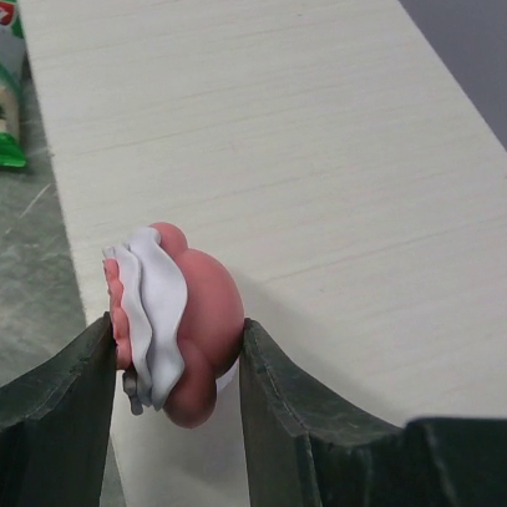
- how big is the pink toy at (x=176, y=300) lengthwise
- 2.2 inches.
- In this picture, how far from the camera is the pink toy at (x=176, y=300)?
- 4.9 inches.
